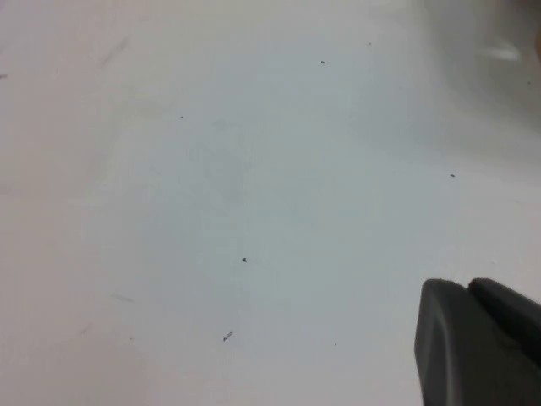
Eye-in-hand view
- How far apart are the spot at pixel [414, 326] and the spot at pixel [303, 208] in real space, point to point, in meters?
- roughly 0.104 meters
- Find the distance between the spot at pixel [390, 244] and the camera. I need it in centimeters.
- roughly 30.9 centimeters
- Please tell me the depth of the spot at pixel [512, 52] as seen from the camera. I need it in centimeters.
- roughly 53.4 centimeters
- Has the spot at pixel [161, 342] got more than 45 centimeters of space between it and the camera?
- no
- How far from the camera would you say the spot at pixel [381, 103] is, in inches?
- roughly 17.2 inches
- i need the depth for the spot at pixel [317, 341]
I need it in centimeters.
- roughly 25.4 centimeters
